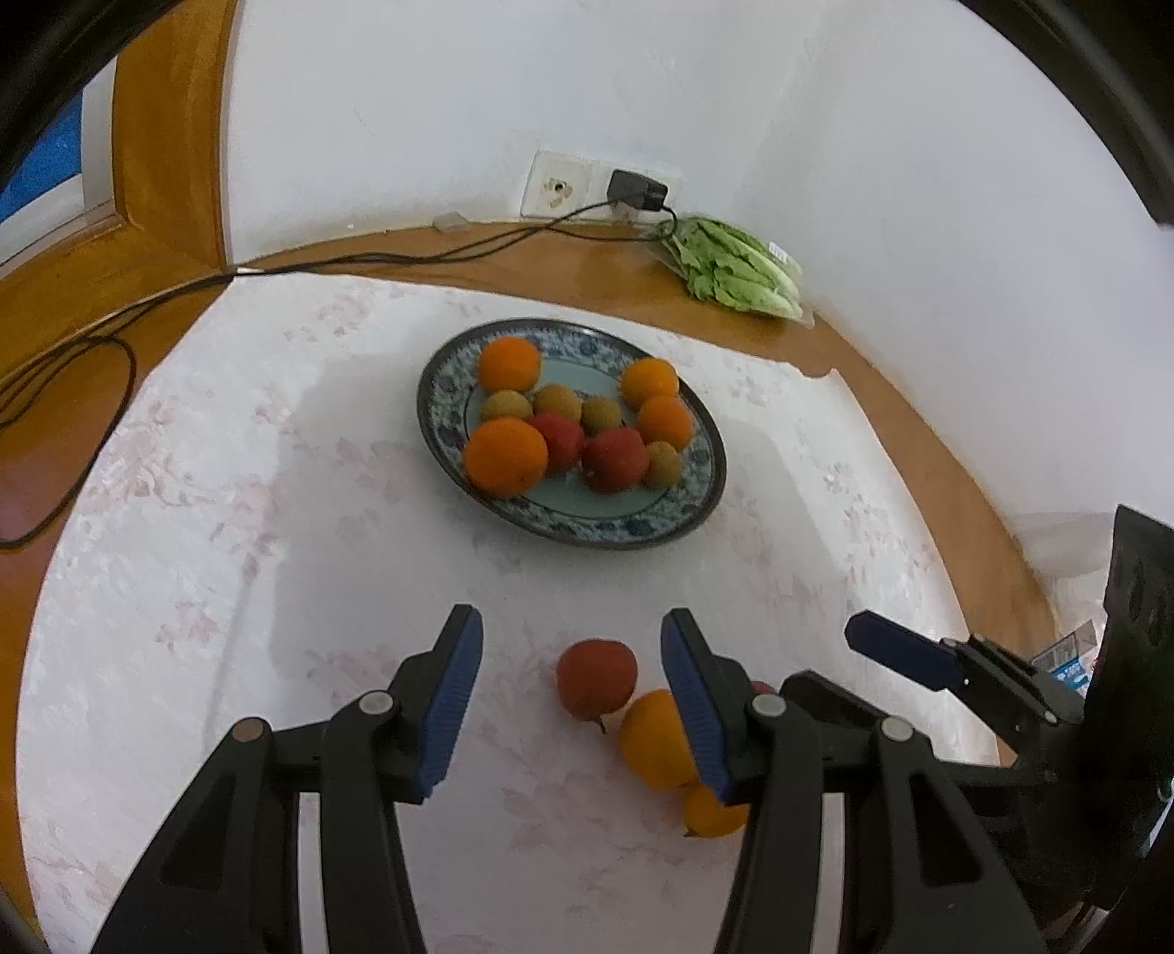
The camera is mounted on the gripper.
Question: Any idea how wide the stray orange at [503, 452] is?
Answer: 3.6 centimetres

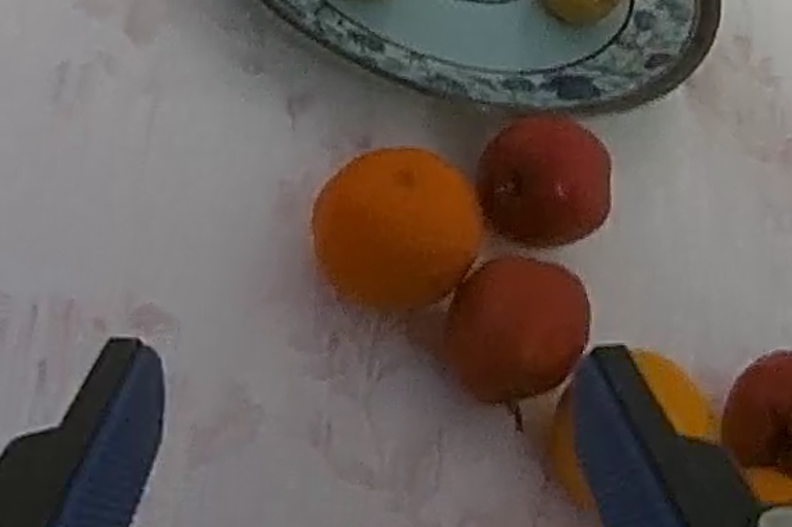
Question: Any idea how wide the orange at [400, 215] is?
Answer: 3.5 centimetres

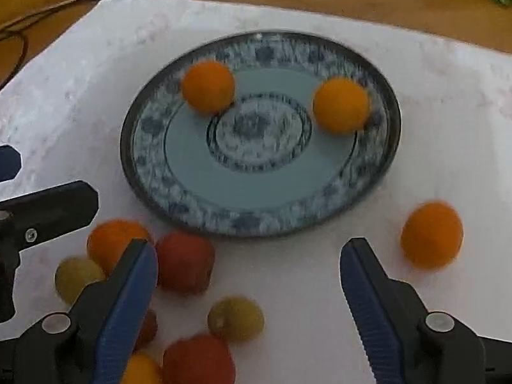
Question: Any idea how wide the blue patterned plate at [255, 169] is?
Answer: 17.4 centimetres

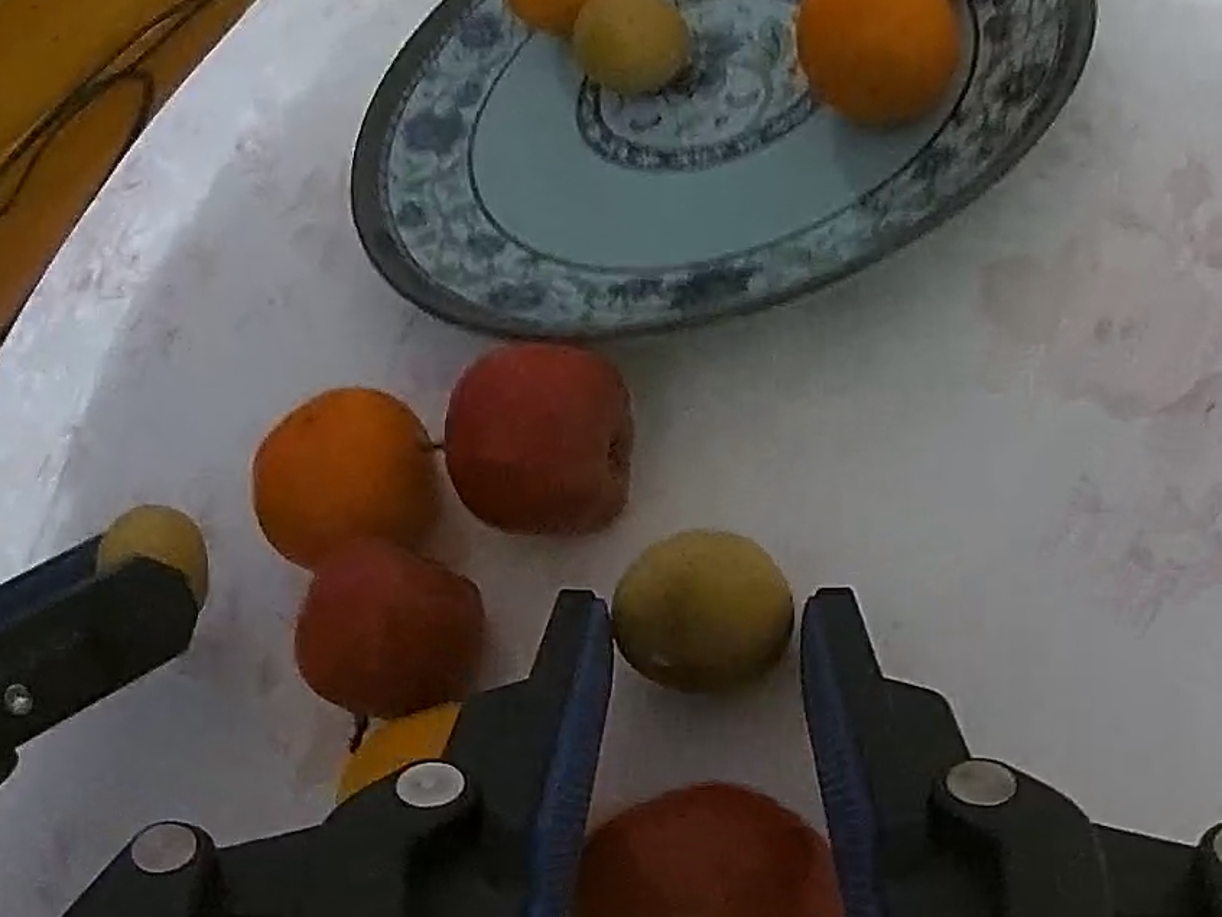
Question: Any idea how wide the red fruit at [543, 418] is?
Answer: 3.1 centimetres

